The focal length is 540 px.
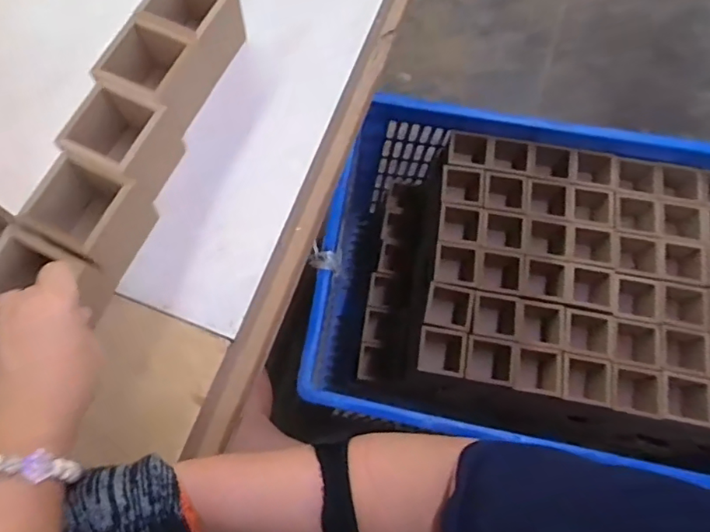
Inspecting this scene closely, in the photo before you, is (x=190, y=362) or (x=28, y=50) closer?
(x=190, y=362)

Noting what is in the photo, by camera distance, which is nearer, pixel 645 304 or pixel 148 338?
pixel 148 338

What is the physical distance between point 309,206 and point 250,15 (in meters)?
0.20

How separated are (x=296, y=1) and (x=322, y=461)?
398mm

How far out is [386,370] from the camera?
92.4cm

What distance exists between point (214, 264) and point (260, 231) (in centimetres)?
4.4

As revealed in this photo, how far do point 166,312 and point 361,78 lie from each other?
0.26 meters

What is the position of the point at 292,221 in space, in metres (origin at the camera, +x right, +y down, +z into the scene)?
(-0.051, -0.035, 0.424)

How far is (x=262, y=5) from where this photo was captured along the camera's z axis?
0.49 metres

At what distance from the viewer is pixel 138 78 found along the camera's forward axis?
41.7cm

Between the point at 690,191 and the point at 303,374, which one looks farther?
the point at 690,191

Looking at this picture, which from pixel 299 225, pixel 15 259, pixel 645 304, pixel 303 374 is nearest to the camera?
pixel 15 259

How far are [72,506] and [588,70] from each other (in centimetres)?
130.8

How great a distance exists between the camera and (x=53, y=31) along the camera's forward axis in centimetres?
45.8

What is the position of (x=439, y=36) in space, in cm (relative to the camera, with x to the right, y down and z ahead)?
(19.7, -55.0, 131.2)

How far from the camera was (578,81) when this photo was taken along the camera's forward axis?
1.28 metres

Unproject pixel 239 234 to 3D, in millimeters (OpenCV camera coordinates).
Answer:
(-92, -25, 416)

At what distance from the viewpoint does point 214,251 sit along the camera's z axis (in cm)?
41.1

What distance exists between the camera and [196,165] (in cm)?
43.4

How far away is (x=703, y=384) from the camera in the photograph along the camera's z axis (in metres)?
0.76

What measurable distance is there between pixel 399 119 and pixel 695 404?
56.3 cm

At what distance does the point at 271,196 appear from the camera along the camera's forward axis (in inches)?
16.74

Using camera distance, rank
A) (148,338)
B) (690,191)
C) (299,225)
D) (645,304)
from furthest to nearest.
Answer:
1. (690,191)
2. (645,304)
3. (299,225)
4. (148,338)
